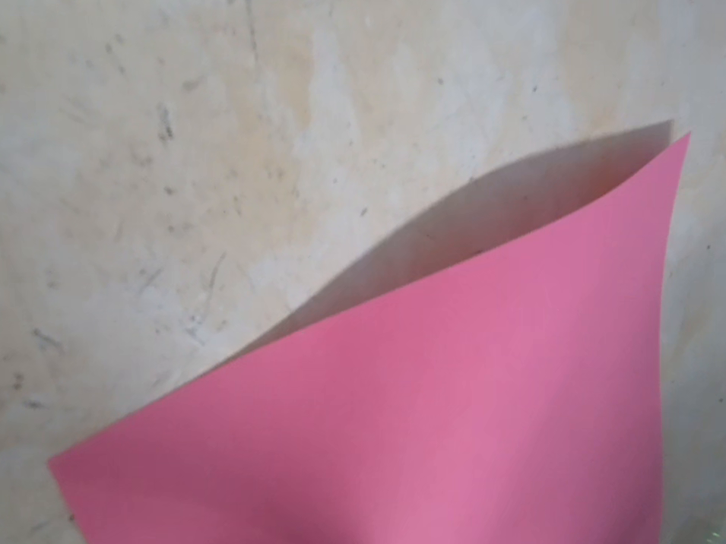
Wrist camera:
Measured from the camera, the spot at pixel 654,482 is 0.22 m away.
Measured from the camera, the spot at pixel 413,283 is 0.11 m away.
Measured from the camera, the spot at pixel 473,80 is 0.12 m away.
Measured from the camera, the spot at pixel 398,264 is 0.11 m away.
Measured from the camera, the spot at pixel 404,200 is 0.11 m away.
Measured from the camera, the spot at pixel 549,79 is 0.14 m away.
